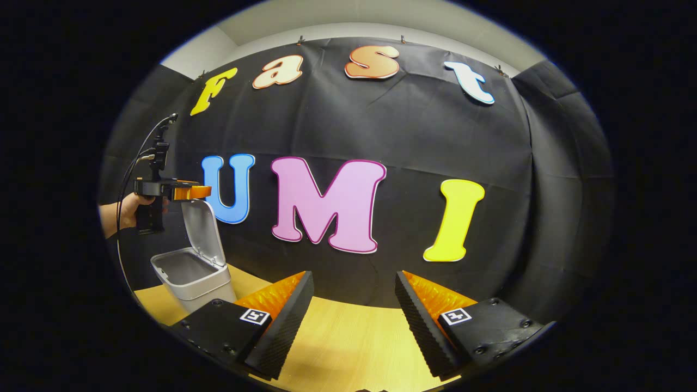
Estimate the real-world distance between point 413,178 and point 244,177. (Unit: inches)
23.4 inches
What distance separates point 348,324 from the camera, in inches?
20.2 inches
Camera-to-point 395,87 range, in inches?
19.0 inches
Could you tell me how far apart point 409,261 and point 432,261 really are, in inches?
3.4 inches
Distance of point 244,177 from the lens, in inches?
22.3 inches
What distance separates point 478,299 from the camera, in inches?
21.5 inches
